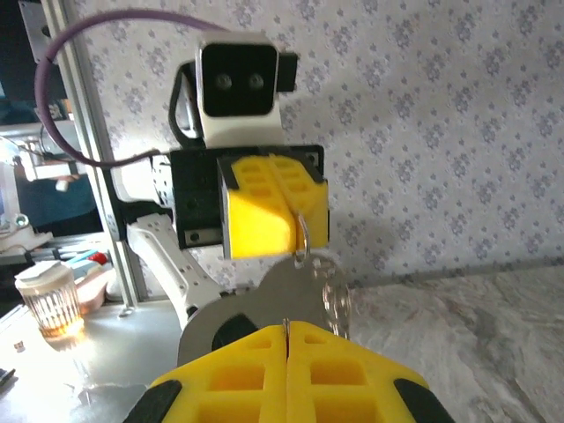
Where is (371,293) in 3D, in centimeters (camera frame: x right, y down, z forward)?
(17.7, 16.5, 69.0)

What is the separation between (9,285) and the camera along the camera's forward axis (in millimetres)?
1073

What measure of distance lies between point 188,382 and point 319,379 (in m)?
0.027

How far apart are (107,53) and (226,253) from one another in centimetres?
62.4

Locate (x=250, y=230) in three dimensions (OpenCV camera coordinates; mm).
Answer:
(-15, 8, 156)

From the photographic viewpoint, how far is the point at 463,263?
2.537ft

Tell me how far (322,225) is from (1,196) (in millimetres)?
1243

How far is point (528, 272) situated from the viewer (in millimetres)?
698

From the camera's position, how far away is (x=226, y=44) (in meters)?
0.176

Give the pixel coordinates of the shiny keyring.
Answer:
(335, 297)

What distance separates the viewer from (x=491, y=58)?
64.9 cm

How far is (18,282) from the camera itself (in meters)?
0.614

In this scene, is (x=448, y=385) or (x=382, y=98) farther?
(x=382, y=98)

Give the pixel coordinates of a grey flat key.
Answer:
[263, 304]

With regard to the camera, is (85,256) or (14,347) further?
(85,256)

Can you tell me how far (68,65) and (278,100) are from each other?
59.5cm

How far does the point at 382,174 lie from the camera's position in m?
0.707

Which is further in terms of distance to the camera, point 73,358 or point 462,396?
point 73,358

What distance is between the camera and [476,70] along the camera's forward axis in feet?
2.148
